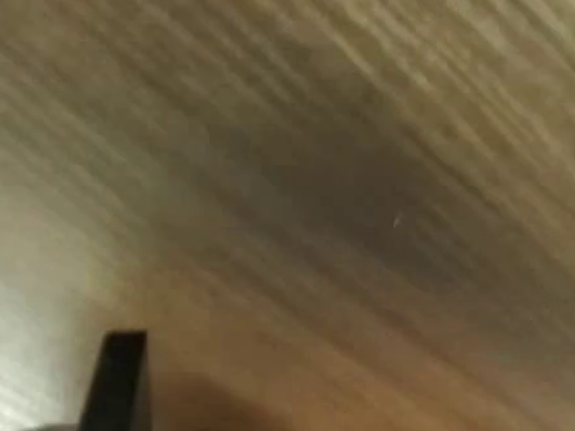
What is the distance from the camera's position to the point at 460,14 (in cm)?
19.1

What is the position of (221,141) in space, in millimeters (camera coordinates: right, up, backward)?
(-14, 16, -201)

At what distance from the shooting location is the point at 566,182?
8.32 inches

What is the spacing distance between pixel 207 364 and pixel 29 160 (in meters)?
0.066

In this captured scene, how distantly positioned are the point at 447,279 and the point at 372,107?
48 mm

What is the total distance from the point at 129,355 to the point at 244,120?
0.238ft

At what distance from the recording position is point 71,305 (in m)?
0.218

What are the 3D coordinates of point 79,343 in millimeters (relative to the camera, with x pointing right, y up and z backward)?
(-50, -31, -224)

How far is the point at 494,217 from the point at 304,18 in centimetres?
6.3

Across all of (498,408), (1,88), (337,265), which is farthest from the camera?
(498,408)

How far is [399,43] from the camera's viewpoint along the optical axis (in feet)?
0.635

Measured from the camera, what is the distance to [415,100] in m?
0.200

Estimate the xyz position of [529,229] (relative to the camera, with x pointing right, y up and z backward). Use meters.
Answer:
(0.054, -0.003, -0.216)

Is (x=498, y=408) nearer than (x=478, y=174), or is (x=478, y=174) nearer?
(x=478, y=174)

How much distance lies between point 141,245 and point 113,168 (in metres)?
0.020

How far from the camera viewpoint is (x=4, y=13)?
0.185 m

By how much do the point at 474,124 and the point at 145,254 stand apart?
0.078 metres

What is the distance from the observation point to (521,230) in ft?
0.711

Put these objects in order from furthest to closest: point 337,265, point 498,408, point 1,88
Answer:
point 498,408 → point 337,265 → point 1,88

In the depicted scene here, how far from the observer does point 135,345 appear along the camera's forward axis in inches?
5.71

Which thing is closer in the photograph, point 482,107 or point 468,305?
point 482,107

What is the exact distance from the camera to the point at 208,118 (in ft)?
0.651
